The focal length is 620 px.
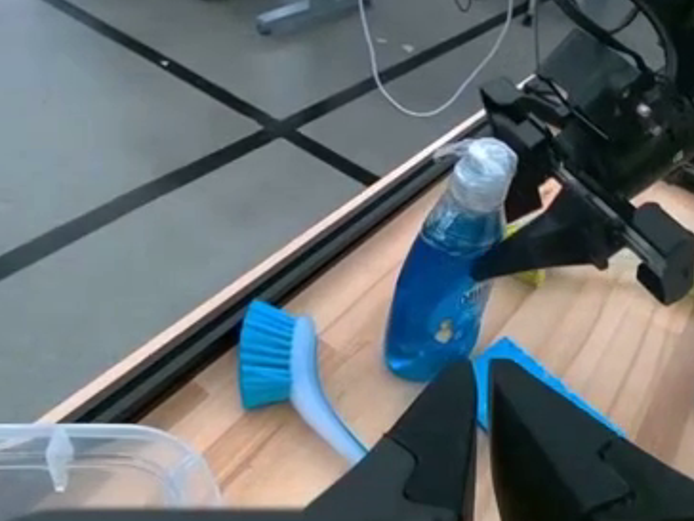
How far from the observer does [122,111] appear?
84.31 inches

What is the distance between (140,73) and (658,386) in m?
2.265

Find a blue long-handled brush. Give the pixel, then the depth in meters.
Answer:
(281, 365), 0.370 meters

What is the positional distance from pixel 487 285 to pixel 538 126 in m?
0.102

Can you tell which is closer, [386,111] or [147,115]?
[147,115]

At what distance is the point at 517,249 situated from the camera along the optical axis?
1.125 ft

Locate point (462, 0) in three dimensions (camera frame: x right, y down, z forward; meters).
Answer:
(0.619, -1.381, 3.281)

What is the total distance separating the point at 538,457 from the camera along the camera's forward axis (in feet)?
0.231

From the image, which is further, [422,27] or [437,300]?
[422,27]

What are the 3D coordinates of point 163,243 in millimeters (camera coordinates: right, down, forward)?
(-476, -43, 1700)

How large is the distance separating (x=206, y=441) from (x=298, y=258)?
15.1cm

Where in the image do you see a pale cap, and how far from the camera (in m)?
[483, 174], 0.309 m

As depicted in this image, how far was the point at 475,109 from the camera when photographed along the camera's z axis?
245.7cm

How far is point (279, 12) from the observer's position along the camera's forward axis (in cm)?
275.1

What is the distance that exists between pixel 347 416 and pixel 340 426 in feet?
0.087

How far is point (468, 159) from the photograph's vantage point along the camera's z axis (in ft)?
1.027

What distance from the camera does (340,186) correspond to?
1982 millimetres

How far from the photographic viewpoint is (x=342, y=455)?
0.346m

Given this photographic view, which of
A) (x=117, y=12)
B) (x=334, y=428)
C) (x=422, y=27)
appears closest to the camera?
(x=334, y=428)
